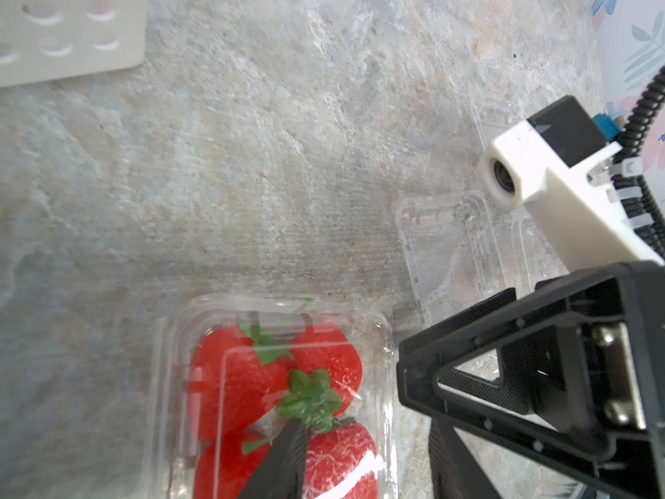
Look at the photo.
How far must the end effector move forward until its tips are level with the perforated white basket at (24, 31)?
=> 3.0 inches.
How far must the end effector move forward until its tips are level with the container at (235, 346)?
=> 1.1 inches.
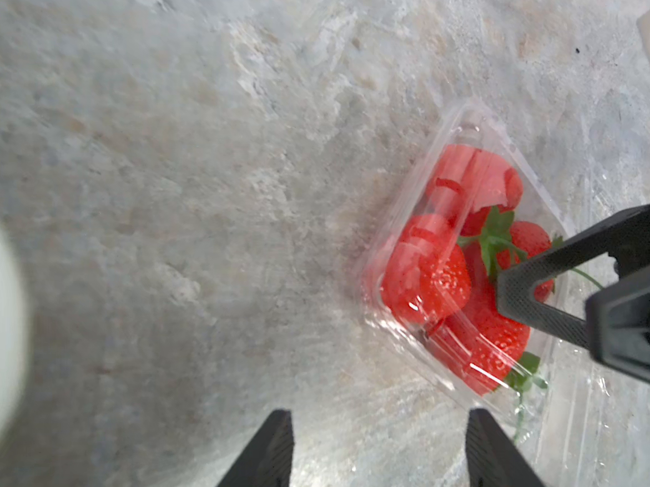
How far must the end effector move forward until its tips are level with the red strawberry at (424, 280)?
=> 2.0 inches.
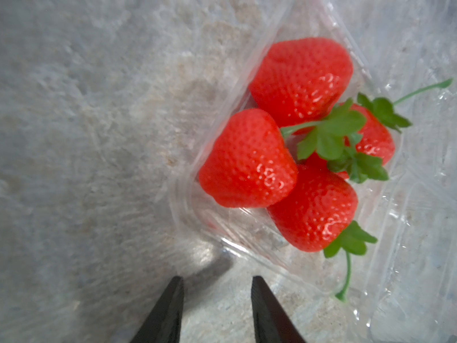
How far must the end effector move forward until its tips are level with the container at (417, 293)?
=> 2.4 inches.
